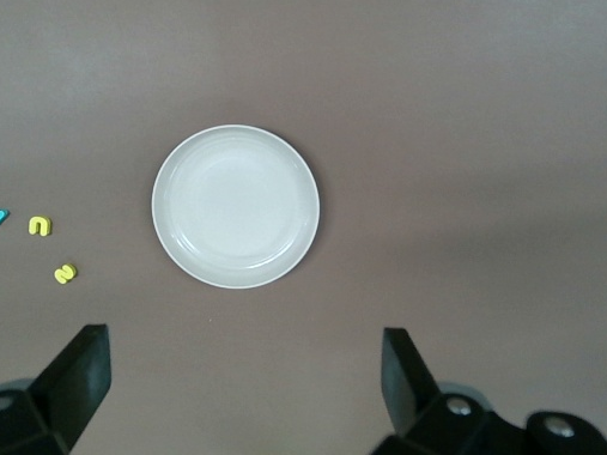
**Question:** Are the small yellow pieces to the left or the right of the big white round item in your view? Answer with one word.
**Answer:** Left

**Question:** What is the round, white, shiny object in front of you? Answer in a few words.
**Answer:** A white plate

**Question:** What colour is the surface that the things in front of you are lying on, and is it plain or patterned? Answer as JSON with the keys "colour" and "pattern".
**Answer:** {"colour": "greyish brown", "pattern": "plain"}

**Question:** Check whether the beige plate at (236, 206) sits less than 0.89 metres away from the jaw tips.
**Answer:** yes

